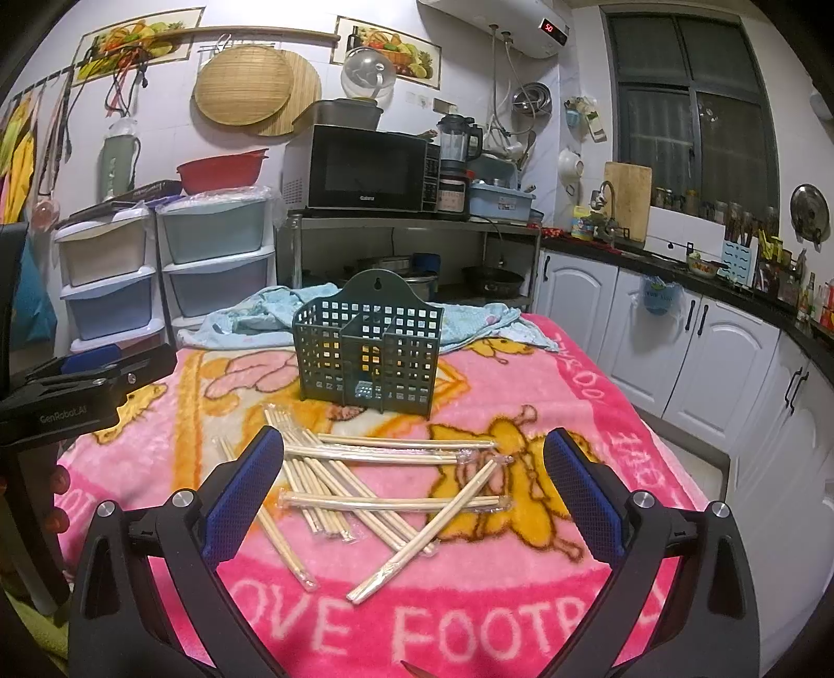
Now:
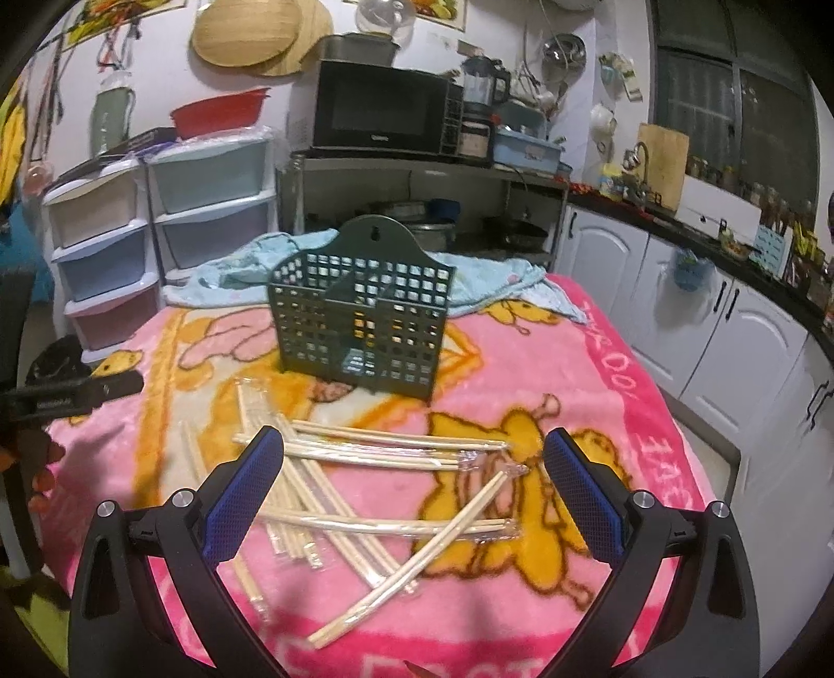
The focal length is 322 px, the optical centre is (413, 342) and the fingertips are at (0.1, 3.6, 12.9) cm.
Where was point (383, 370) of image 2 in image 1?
[390, 392]
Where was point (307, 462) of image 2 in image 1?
[333, 462]
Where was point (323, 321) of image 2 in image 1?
[339, 354]
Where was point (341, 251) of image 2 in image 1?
[350, 298]
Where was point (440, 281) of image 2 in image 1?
[432, 320]
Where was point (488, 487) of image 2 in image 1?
[482, 472]
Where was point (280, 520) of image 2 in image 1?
[314, 505]
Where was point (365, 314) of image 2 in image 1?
[371, 350]
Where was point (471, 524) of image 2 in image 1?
[471, 500]
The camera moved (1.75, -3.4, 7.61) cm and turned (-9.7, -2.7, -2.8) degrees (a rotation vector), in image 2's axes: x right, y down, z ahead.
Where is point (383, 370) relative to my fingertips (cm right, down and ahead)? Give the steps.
Match in image 1: (390, 392)
Lens distortion: small
Corrected for the turn = (390, 392) rotated by (9.7, 2.7, 2.8) degrees = (404, 336)
Shift in y = 336 - 370 = -34 px
Pixels from centre = 336 - 342 = -6 px
Depth = (focal length · move down - pixels from centre · move ahead) / shift = (322 · (-3.4) - (-6) · 7.61) / (-34) = (-1094.8 - (-45.66)) / (-34) = -1049.14 / (-34) = 30.9 cm
Right of the camera = (x - centre x) · depth / focal length = (383 - 413) · 30.9 / 322 = -2.9 cm
Down from the camera = (y - centre y) · depth / focal length = (370 - 342) · 30.9 / 322 = 2.7 cm
Offset = (right, down, depth) - fingertips = (-2.9, 2.7, 30.9) - (0.1, 3.6, 12.9) = (-3.0, -0.9, 18.0) cm
If I closed now, would that point be between the fingertips? no
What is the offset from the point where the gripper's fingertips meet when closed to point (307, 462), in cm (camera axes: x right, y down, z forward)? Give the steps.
Match in image 1: (333, 462)
Lens distortion: small
Corrected for the turn = (333, 462) rotated by (9.7, 2.7, 2.8) degrees = (348, 399)
Shift in y = 399 - 462 = -63 px
Pixels from centre = 399 - 342 = 57 px
Depth = (focal length · move down - pixels from centre · move ahead) / shift = (322 · (-3.4) - 57 · 7.61) / (-63) = (-1094.8 - 433.77) / (-63) = -1528.57 / (-63) = 24.3 cm
Right of the camera ≈ -8.9 cm
Down from the camera ≈ 10.0 cm
Offset = (right, down, depth) - fingertips = (-8.9, 10.0, 24.3) - (0.1, 3.6, 12.9) = (-9.0, 6.4, 11.4) cm
If I closed now, would that point be between the fingertips? no
